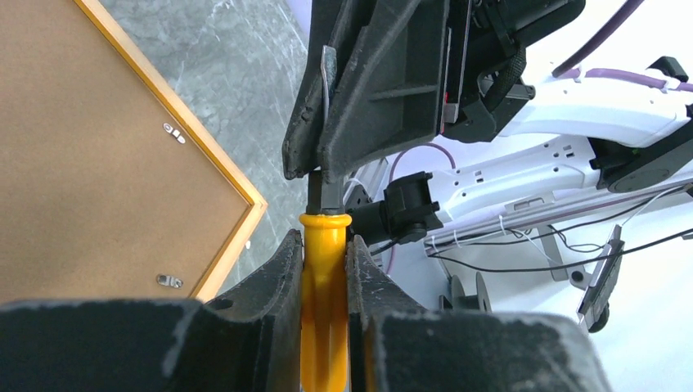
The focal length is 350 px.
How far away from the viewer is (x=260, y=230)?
1.306ft

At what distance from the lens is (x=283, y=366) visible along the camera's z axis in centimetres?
7.3

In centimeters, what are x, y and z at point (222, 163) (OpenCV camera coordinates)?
(-12.5, -3.3, 35.5)

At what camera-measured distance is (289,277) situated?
0.094m

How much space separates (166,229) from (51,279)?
8.6 centimetres

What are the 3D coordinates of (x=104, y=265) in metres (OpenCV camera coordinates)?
(-0.167, 0.048, 0.241)

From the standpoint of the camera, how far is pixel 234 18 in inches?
19.20

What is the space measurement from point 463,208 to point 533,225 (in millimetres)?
423

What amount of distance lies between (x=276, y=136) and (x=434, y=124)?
1.158 feet

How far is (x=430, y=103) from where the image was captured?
15.8 cm

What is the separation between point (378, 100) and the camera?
13.6 centimetres

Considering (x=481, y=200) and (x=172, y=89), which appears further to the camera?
(x=481, y=200)

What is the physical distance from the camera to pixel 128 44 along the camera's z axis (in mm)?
306

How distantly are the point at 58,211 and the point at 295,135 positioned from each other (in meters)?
0.206

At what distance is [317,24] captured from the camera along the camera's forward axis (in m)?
0.137

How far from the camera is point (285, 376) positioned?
74mm

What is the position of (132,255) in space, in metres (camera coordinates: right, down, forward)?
(-0.159, 0.044, 0.259)

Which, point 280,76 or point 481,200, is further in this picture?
point 280,76

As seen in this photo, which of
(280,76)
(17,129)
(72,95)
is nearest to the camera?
(17,129)

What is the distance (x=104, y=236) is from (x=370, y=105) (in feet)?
0.733

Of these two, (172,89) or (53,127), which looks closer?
(53,127)

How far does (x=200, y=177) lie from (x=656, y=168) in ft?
1.528

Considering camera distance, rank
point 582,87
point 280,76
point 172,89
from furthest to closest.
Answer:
point 280,76 > point 172,89 > point 582,87
